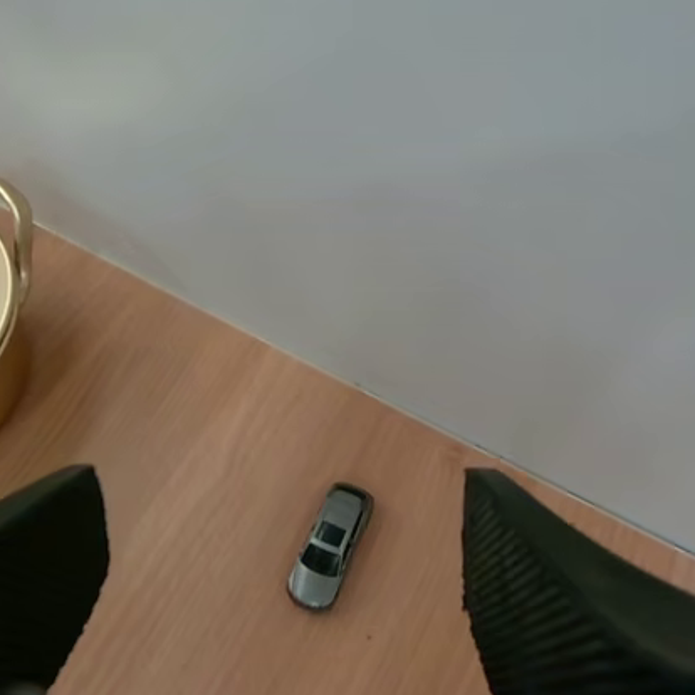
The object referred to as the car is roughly 2.5 inches long.
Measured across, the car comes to 1.0 inches.
